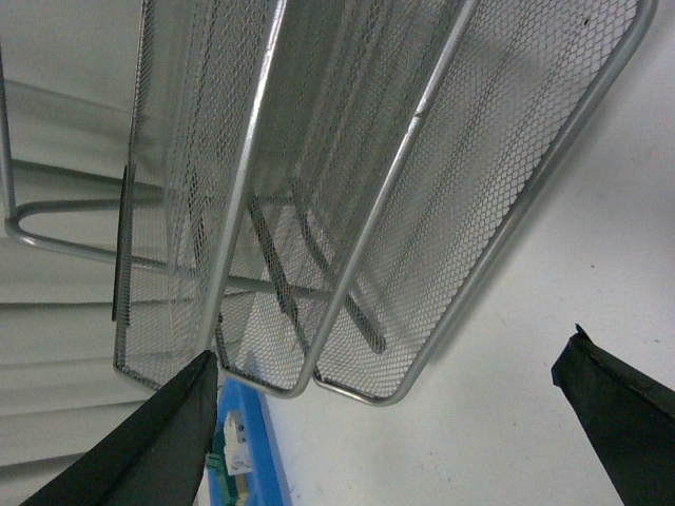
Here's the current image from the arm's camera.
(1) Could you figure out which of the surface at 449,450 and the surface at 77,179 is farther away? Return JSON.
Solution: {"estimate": "surface at 77,179"}
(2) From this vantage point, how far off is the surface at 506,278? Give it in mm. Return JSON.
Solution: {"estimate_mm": 235}
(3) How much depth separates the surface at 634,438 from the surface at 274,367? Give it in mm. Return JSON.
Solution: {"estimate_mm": 171}
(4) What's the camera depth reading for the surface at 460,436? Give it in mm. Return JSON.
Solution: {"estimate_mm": 261}
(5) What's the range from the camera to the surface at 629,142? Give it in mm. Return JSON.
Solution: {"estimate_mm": 183}
